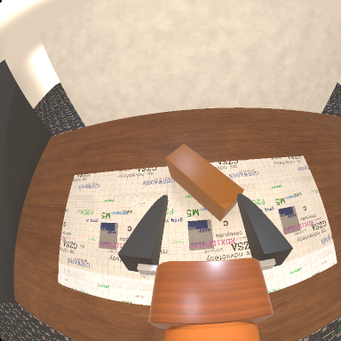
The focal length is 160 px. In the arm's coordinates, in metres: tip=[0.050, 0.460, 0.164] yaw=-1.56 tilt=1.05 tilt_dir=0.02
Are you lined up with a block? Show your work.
Block: at (203, 181)
Going straight down, the gripper lands at: (201, 218)
Offset right in the picture ≈ 0.003 m
Offset up in the picture ≈ 0.041 m
Picture right, in the arm's axes = (cos(yaw), sin(yaw)) = (cos(-1.56), sin(-1.56)) = (0.011, -1.000)
Picture up, in the arm's axes = (-sin(yaw), cos(yaw)) = (1.000, 0.011)
Move = offset right * picture right + offset up * picture up = 0.003 * (0.011, -1.000) + 0.041 * (1.000, 0.011) = (0.041, -0.003) m
New position = tip + move = (0.050, 0.460) + (0.041, -0.003) = (0.091, 0.457) m
Distance to move = sqrt(0.041^2 + (-0.003)^2) = 0.041 m
Lined up (within 0.02 m)? 0.041 >= 0.02, so no
